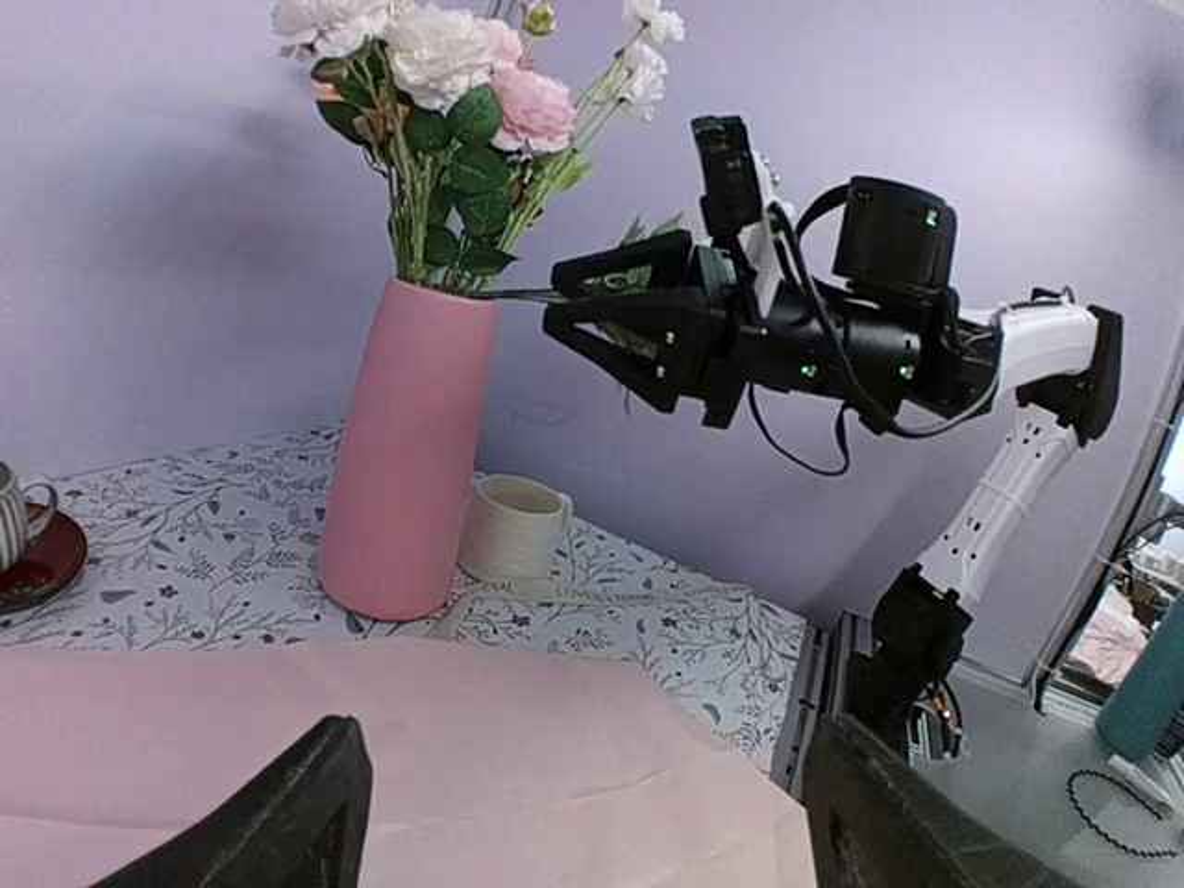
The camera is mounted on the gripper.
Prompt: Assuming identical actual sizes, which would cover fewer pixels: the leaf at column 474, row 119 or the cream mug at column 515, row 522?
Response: The cream mug

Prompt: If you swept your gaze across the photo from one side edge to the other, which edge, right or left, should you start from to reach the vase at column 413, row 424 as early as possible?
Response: Left

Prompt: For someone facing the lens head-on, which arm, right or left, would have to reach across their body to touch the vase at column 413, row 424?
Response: Left

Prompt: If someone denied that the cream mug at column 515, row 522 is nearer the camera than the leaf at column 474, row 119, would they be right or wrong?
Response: Right

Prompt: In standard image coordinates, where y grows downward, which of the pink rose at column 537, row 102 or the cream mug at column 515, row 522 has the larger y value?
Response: The cream mug

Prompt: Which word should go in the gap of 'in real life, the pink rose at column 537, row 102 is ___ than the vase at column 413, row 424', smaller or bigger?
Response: Smaller

